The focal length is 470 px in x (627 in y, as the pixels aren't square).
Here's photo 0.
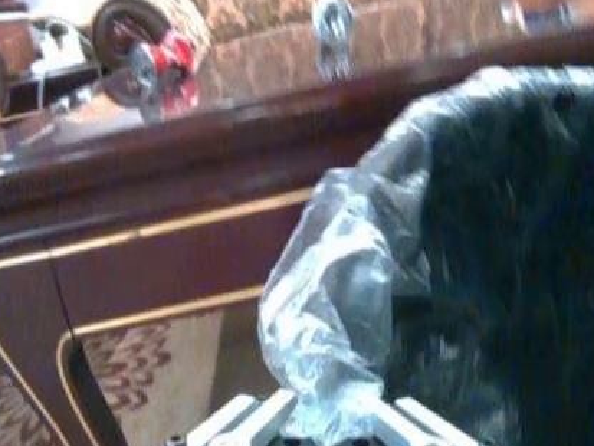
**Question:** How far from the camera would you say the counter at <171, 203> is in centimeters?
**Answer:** 57.9 cm.

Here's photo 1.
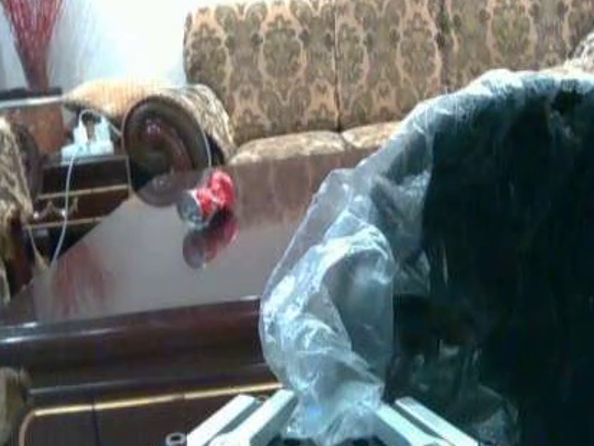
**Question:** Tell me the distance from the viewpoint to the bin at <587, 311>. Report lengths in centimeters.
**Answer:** Approximately 21.3 cm.

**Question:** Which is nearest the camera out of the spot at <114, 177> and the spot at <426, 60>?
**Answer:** The spot at <114, 177> is the nearer one.

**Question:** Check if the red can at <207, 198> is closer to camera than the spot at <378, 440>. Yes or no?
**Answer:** no

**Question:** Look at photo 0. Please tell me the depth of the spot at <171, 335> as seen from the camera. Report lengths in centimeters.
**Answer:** I'd say 119.1 cm.

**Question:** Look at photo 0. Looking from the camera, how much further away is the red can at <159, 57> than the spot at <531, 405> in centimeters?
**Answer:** Around 53.5 cm deeper.

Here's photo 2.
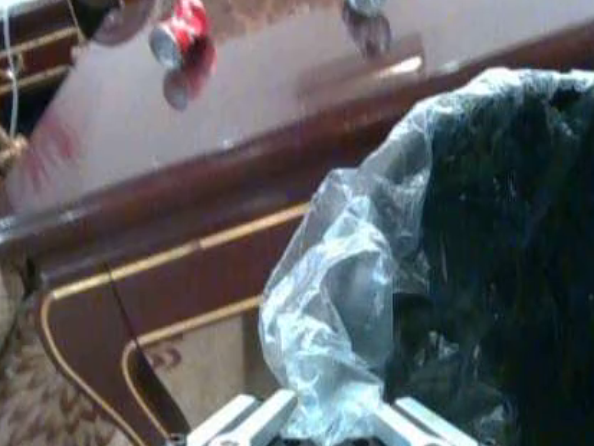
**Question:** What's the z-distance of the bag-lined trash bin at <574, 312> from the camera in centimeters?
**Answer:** About 21.4 cm from the camera.

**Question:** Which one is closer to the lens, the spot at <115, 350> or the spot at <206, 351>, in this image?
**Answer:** The spot at <115, 350>, by the look of it.

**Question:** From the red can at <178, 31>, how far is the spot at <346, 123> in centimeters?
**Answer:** Just about 33.6 cm.

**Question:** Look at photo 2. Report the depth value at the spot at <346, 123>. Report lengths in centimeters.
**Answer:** I'd estimate 51.3 cm.

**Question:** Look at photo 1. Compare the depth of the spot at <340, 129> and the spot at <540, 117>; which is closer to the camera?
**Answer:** The nearer one is the spot at <540, 117>.

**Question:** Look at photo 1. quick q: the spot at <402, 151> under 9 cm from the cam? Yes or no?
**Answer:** no

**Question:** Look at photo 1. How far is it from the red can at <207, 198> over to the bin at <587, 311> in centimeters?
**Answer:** Estimated: 64.3 cm.

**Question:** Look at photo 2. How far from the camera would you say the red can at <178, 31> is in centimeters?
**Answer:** Roughly 71.2 cm.

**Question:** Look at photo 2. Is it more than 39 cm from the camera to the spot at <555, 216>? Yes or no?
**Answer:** no

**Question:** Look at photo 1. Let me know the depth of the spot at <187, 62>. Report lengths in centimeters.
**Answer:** It's 222.0 cm away.

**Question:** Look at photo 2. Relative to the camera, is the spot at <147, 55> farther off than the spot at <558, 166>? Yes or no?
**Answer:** yes

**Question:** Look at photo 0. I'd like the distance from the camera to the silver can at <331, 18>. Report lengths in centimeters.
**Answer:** I'd say 69.3 cm.

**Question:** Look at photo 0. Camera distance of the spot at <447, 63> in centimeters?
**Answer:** It's about 51.4 cm away.

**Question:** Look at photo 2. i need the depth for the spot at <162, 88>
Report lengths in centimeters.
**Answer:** Roughly 69.3 cm from the viewpoint.

